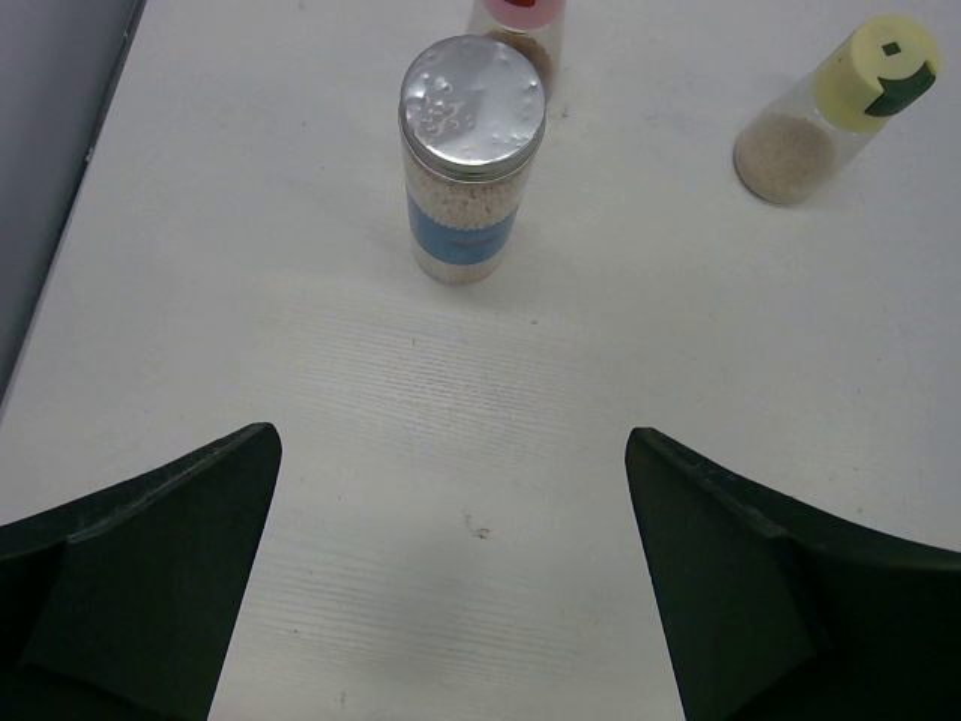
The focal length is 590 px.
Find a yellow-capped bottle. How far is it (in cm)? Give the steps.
Pixel: (808, 134)
Edge pixels: (808, 75), (866, 142)
Size in pixels = √((866 − 808)² + (142 − 75)²) = 89 px
Actual size ≈ 4.8 cm
Depth = focal length × actual size / size in pixels = 590 × 4.8 / 89 = 31.8 cm
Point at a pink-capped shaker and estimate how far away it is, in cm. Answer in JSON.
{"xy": [529, 26], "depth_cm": 30.7}
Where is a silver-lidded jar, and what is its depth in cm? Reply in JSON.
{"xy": [472, 93], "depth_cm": 22.1}
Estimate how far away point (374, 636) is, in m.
0.325
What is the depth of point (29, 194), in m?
0.364
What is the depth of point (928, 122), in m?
0.399
